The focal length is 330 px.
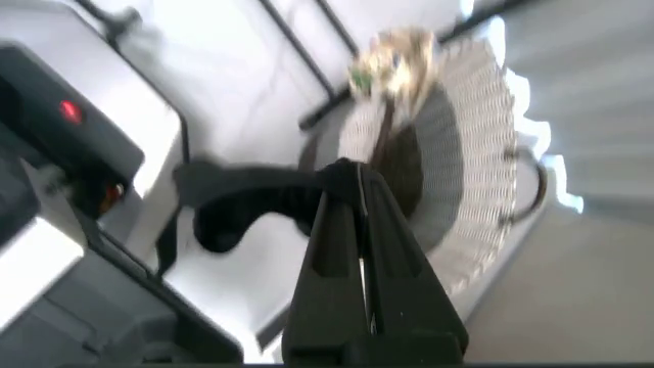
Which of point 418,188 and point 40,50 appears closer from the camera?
point 40,50

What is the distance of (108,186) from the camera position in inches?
24.14

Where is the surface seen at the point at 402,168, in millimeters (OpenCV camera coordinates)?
(218, -46, 944)

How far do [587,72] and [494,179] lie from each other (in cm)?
68.4

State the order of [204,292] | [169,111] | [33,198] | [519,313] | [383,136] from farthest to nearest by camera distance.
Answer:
[519,313] > [204,292] > [169,111] > [383,136] > [33,198]

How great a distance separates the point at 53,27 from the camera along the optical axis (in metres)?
0.52

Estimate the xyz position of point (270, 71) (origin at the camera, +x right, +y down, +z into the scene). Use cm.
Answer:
(-15.3, -31.3, 91.0)

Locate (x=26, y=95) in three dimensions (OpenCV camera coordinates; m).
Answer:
(-0.483, -0.143, 0.523)

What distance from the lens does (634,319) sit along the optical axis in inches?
37.09

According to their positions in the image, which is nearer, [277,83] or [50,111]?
[50,111]

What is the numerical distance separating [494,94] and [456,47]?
14.2 cm

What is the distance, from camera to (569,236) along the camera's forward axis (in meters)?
1.23

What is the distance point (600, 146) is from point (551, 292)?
1.794ft

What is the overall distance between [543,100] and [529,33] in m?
0.27

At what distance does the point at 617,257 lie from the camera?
1084 millimetres

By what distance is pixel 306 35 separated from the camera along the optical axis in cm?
94.6

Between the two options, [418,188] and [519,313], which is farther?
[519,313]

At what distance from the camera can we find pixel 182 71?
2.708 ft

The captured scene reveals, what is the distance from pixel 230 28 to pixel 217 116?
23.6 cm

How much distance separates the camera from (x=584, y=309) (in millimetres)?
1031

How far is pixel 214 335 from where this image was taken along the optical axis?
367 mm

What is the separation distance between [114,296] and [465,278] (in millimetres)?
548

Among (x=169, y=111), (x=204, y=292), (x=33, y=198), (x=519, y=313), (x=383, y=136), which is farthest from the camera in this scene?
(x=519, y=313)
